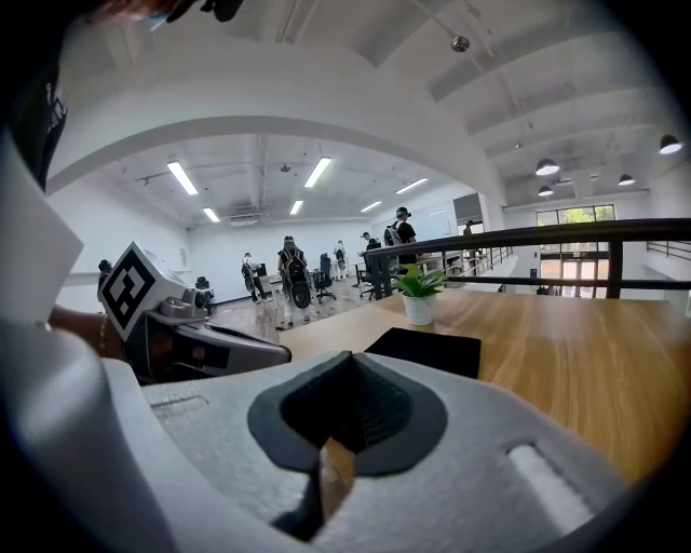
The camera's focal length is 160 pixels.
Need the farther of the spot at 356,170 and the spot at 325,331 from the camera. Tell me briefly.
My answer is the spot at 356,170.
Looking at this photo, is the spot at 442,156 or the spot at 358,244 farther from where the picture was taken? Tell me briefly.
Probably the spot at 358,244.
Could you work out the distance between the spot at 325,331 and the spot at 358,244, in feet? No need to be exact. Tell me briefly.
About 19 ft apart.
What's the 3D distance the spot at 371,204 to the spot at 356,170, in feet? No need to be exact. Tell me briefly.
About 6 ft, straight-line.
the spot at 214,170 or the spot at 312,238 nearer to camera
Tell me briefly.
The spot at 214,170 is nearer.
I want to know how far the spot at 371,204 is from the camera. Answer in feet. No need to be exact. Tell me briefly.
Looks like 18 ft.
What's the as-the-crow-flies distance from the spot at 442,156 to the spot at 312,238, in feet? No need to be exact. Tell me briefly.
It comes to 15 ft.
